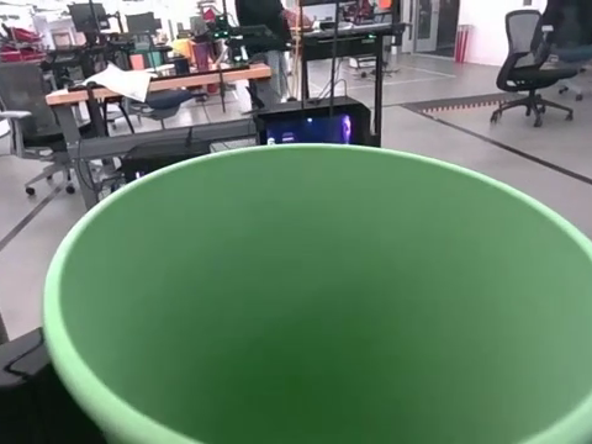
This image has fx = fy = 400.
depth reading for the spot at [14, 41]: 3.54 m
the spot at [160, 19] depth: 3.15 m
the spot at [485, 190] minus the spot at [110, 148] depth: -1.99 m
